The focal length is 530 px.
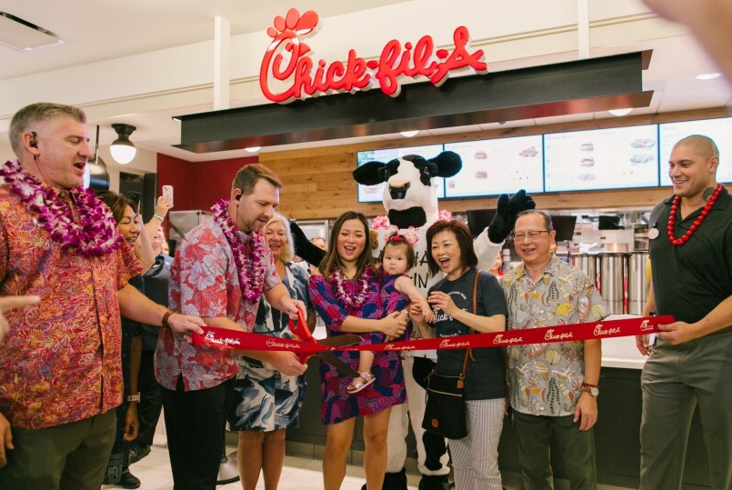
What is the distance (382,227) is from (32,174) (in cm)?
190

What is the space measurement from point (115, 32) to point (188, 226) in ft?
11.6

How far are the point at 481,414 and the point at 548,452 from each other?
375 millimetres

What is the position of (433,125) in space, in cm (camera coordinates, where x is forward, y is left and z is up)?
(372, -48, 85)

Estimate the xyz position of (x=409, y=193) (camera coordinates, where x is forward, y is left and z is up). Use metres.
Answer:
(3.29, -0.27, 0.32)

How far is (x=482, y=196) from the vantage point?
20.1 ft

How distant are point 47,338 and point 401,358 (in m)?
1.70

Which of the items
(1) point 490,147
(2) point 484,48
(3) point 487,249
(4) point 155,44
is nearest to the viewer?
(3) point 487,249

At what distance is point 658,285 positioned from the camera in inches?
98.9

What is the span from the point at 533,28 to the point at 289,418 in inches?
116

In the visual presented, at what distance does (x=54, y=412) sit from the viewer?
163 centimetres

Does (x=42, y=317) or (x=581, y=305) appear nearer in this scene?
(x=42, y=317)

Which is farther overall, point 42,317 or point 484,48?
point 484,48

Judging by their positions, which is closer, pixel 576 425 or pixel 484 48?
pixel 576 425

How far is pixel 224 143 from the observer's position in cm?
425

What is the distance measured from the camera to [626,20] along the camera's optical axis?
335cm

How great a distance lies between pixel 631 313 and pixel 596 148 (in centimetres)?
188

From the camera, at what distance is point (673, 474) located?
241 centimetres

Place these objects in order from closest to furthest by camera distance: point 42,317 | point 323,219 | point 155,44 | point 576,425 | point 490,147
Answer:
point 42,317, point 576,425, point 155,44, point 490,147, point 323,219

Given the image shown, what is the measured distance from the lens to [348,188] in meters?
7.17

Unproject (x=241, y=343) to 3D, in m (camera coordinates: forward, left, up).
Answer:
(2.08, 0.49, -0.39)

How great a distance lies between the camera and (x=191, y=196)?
8726mm

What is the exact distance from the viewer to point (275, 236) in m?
2.97
